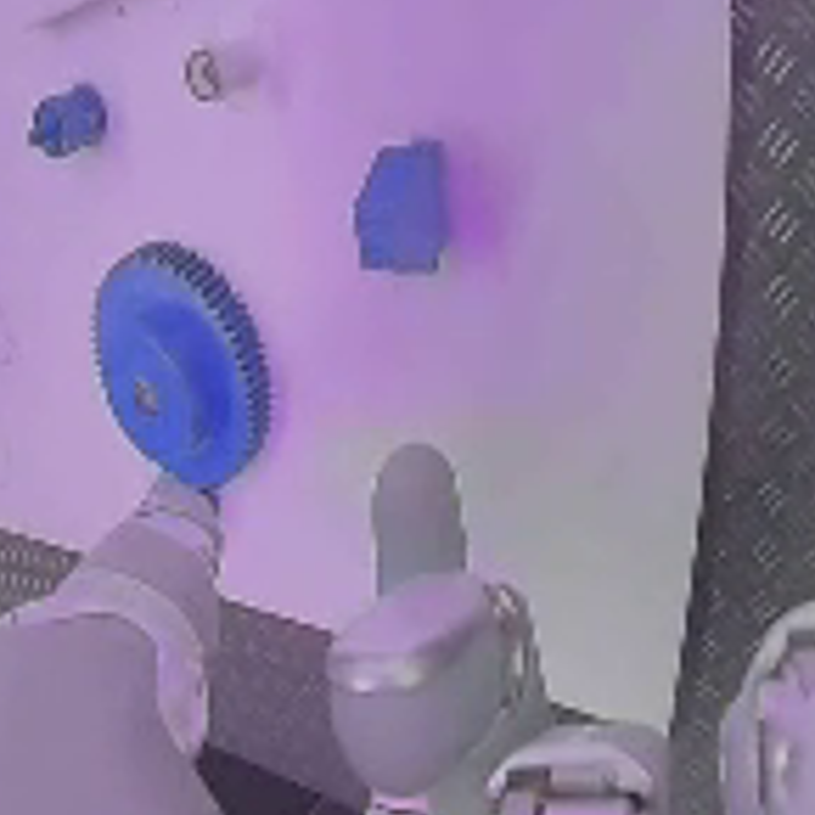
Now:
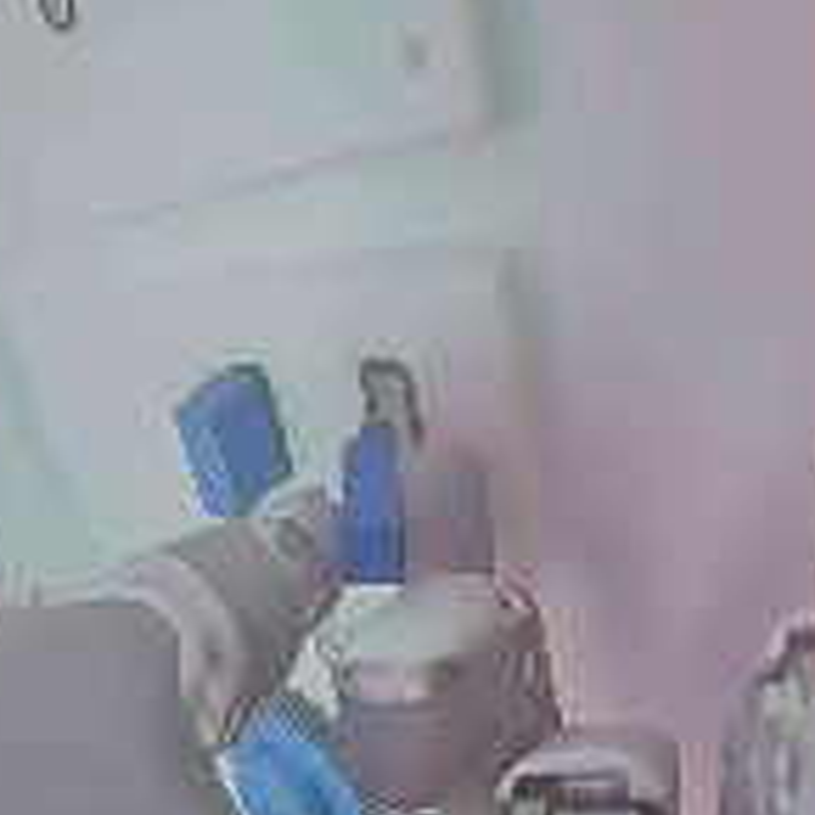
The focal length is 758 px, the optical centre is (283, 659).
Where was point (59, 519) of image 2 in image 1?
out of view
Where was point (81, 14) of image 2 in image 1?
out of view
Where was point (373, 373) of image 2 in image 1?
out of view
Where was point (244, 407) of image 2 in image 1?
out of view
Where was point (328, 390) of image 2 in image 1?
out of view
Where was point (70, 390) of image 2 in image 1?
out of view
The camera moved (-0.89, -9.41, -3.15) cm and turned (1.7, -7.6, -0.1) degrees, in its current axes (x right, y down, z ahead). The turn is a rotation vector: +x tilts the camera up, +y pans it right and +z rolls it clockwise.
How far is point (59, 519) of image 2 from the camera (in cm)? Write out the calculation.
Same point in image 1: out of view, so can't triangulate
Estimated depth ≈ 26.5 cm
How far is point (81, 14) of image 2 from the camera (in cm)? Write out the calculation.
Same point in image 1: out of view, so can't triangulate
Estimated depth ≈ 12.7 cm
